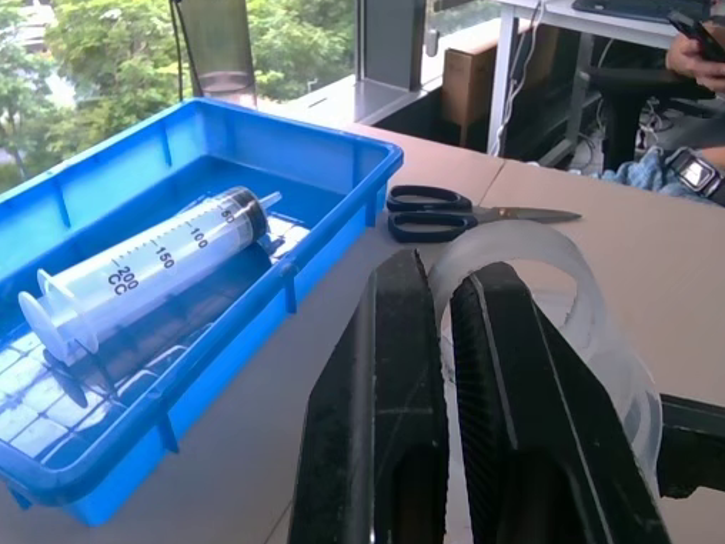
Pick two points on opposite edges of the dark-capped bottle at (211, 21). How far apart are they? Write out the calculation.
Physical size ≈ 6.8 cm
Edges: (180, 25), (247, 17)
Size in pixels = √((247 - 180)² + (25 - 17)²) = 67 px
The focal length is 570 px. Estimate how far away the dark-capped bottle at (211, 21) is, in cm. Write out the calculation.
Depth = focal length · physical size / size in pixels = 570 · 6.8 / 67 = 57.9 cm
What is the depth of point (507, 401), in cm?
6.1
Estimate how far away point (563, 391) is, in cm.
6.3
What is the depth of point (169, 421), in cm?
29.1
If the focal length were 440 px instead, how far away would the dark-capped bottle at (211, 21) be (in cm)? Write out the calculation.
Depth = focal length · physical size / size in pixels = 440 · 6.8 / 67 = 44.7 cm
